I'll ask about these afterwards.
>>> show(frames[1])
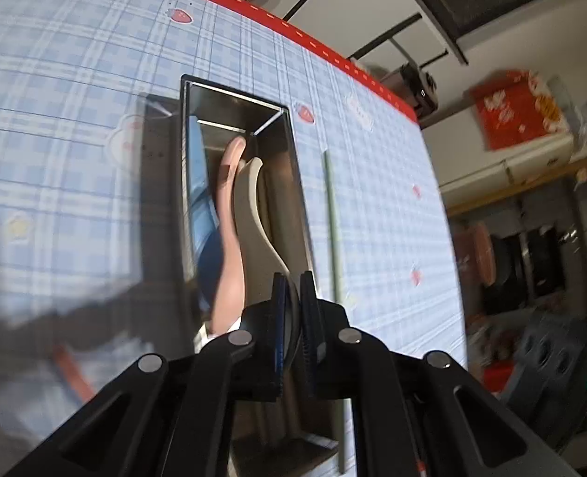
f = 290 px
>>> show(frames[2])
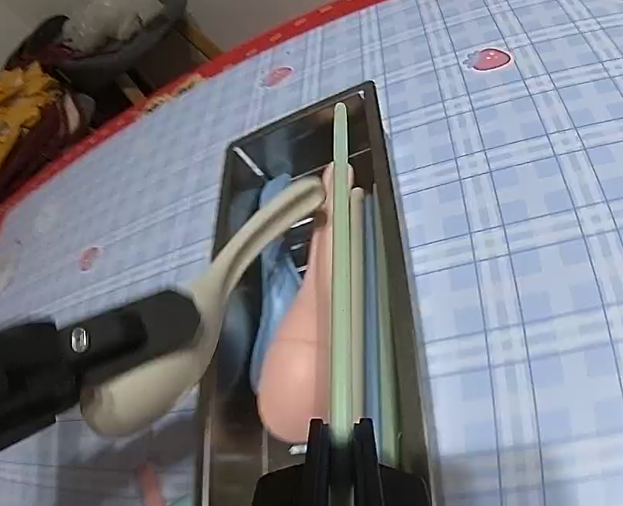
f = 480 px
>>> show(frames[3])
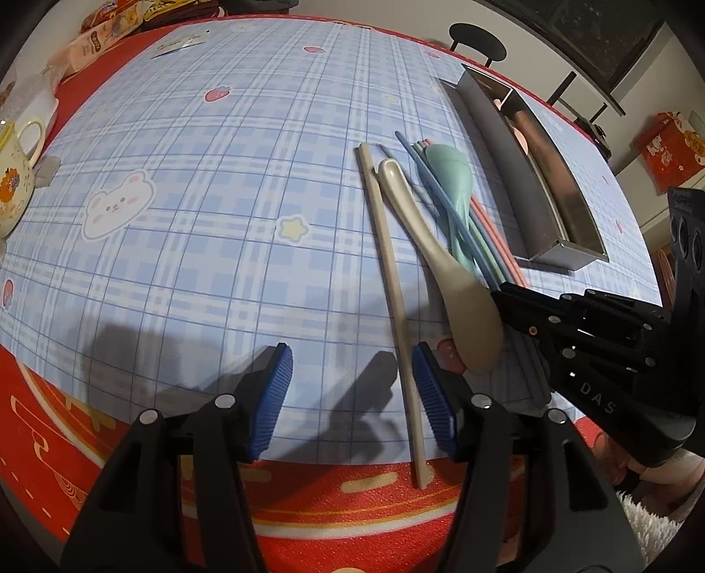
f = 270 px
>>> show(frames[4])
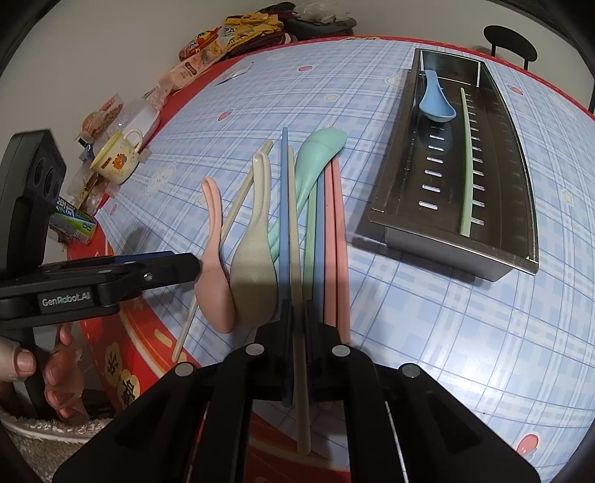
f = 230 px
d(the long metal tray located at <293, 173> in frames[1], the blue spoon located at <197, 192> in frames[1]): 74 mm
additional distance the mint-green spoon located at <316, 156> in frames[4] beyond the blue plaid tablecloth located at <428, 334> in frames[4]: 61 mm
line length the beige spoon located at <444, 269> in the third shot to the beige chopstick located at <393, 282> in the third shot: 33 mm
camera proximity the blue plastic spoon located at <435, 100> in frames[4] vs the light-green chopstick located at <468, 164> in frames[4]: the light-green chopstick
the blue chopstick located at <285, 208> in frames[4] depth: 168 mm
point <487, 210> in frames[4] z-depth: 118 mm
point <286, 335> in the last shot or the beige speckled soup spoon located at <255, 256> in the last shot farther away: the beige speckled soup spoon located at <255, 256> in the last shot
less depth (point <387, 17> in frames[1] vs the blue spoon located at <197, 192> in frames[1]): the blue spoon located at <197, 192> in frames[1]
